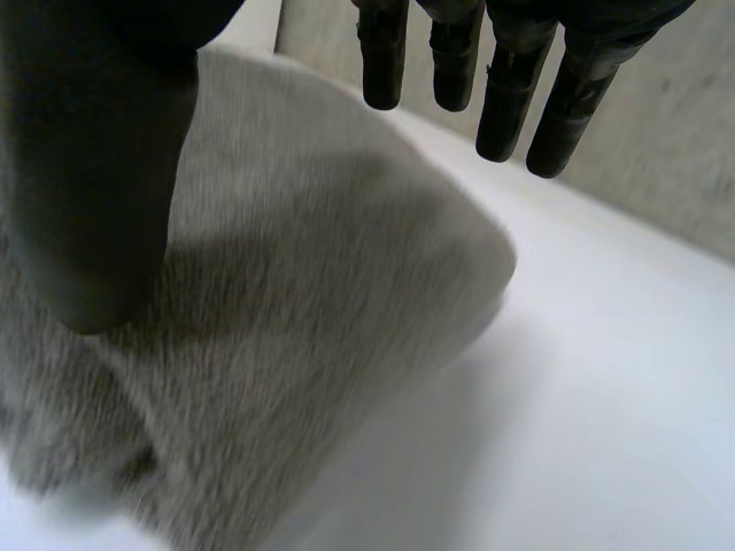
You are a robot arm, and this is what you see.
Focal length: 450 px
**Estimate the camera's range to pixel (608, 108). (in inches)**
22.3 in.

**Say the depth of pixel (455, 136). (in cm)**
69.5 cm.

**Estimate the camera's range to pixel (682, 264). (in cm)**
48.4 cm.

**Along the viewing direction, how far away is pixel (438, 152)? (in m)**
0.609 m.

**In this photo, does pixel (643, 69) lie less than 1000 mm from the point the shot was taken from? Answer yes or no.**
Yes.

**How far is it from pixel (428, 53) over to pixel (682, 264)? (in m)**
0.464 m.

